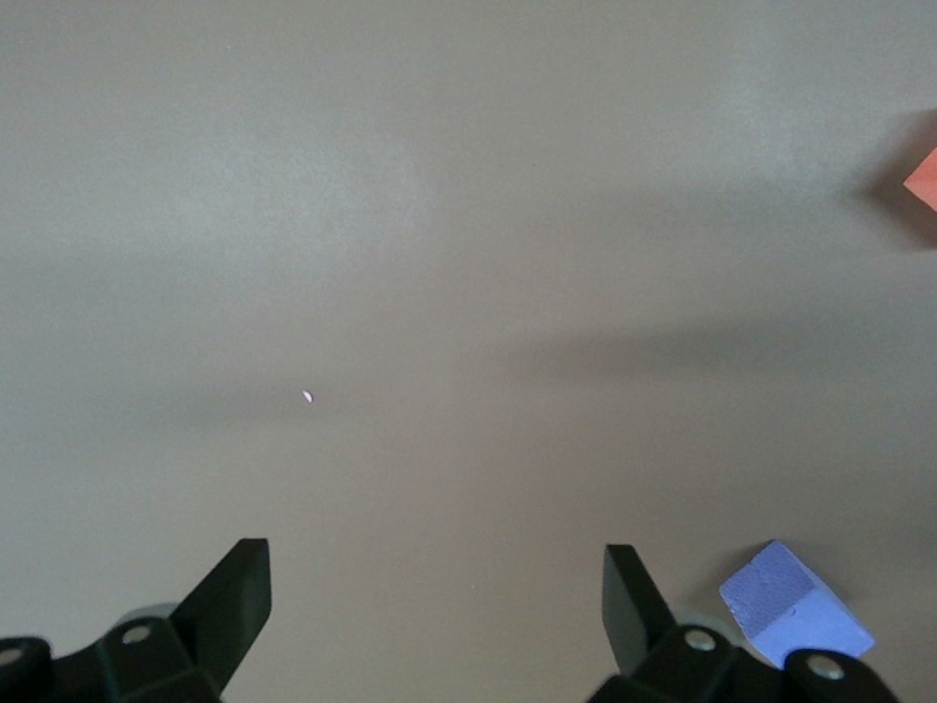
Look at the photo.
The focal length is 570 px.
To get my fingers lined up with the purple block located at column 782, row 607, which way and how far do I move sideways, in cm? 21.8 cm to the right
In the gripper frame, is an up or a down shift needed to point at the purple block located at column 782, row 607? down
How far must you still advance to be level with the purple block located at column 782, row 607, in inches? 8.0 in
